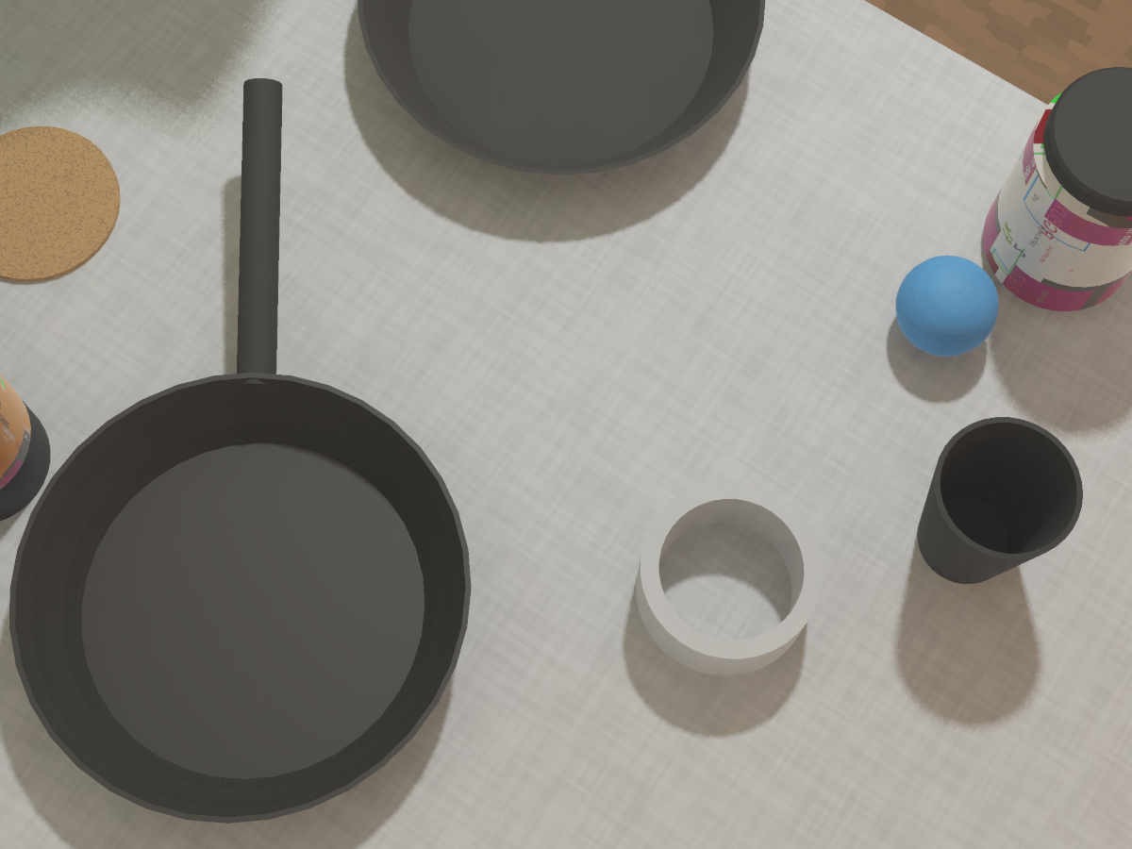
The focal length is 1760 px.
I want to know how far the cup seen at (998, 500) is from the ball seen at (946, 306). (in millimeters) 111
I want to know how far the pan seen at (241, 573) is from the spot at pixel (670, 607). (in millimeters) 237
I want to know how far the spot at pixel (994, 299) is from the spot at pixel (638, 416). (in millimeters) 208
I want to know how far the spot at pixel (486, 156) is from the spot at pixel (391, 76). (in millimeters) 77
